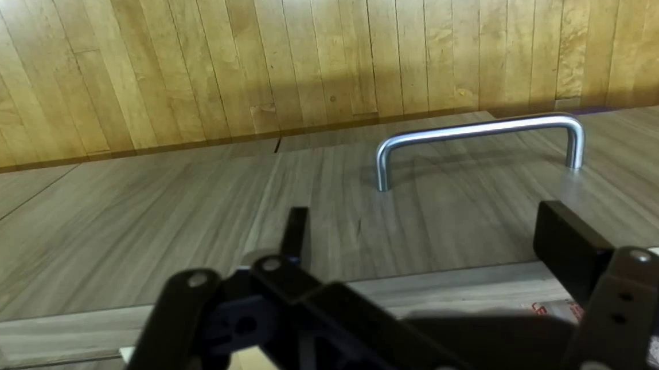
Give me the range from the camera to the point at column 248, row 32.
about 35.6 in
Give me the range from the camera to the point at column 494, row 9.
about 34.8 in
Give me the range from the camera to the point at column 557, row 238.
about 5.6 in
Give me the range from the camera to the point at column 124, row 109.
about 38.5 in
Give me the range from the camera to the point at column 15, row 74.
about 37.6 in
Give me the range from the camera to the point at column 417, row 83.
about 37.7 in
how far is it the point at column 248, row 32 to the point at column 614, row 3
about 31.0 in
Estimate the real-world distance between the point at column 557, row 238 and the point at column 15, row 74.
about 45.4 in
